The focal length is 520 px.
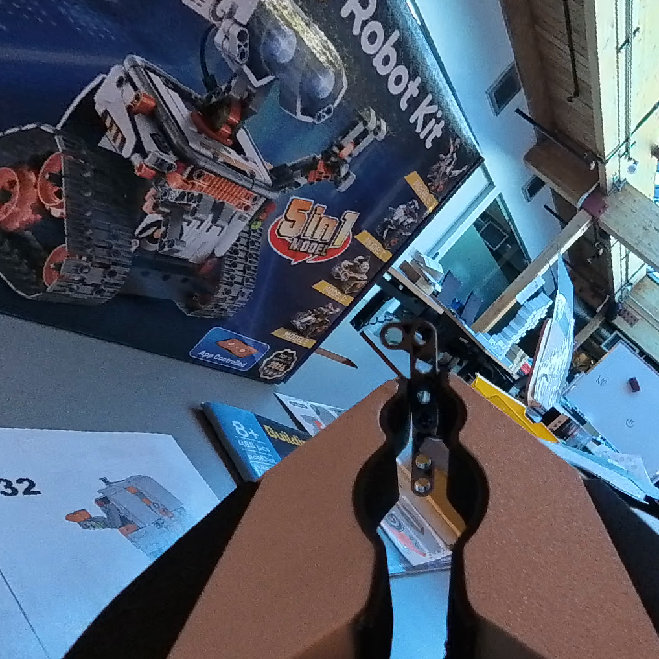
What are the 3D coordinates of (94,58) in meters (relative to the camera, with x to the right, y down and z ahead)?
(-0.077, -0.089, 0.224)

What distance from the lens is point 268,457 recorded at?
300 mm

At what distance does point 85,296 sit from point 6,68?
9.8 centimetres

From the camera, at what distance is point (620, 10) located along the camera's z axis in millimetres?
4399

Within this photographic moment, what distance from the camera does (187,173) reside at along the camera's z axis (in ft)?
0.878

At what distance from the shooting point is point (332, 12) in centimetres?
25.7

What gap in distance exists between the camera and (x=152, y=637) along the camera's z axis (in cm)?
6.8

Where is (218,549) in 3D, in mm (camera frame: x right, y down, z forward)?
(-17, 35, 81)

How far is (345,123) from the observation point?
296mm

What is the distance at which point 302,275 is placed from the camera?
13.82 inches

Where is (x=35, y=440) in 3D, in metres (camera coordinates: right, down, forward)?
(-0.103, 0.044, 0.208)

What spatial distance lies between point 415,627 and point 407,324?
200mm

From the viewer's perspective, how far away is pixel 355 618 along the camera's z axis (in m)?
0.065

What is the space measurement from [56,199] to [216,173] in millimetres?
66

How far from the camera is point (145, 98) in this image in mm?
241
